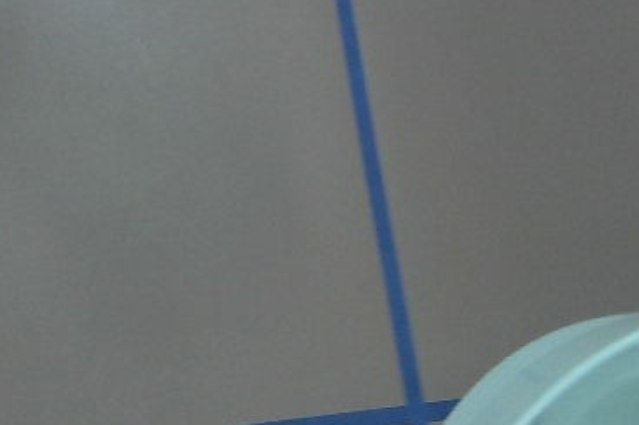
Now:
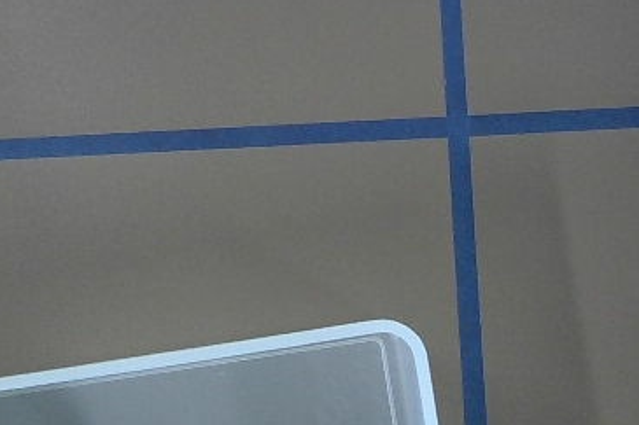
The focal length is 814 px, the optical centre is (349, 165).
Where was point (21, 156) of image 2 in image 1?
out of view
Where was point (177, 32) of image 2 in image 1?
[181, 347]
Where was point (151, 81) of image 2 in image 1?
[164, 390]
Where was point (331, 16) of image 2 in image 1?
[298, 323]
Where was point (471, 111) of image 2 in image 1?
[421, 398]
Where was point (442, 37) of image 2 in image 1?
[390, 334]
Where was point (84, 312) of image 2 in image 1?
out of view
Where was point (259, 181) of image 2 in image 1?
out of view
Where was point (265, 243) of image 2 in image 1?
out of view
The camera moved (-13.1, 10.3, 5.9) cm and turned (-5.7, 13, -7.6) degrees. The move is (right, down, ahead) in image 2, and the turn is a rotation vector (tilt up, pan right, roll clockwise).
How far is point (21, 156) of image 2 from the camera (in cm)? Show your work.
Same point in image 1: out of view, so can't triangulate
Depth ≈ 38.6 cm
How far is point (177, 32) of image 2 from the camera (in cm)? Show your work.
Same point in image 1: (181, 347)
Lens distortion: small
With the camera's turn undone = (181, 347) rotated by (5.7, -13, 7.6) degrees = (-39, 237)
Disparity in x = -39 - 177 = -216 px
Pixels from centre = -39 - 349 = -388 px
Depth = (focal length × move right - pixels from centre × move ahead) / disparity = (814 × (-13.1) - (-388) × 5.9) / (-216) = (-10663.4 - (-2289.2)) / (-216) = -8374.2 / (-216) = 38.8 cm
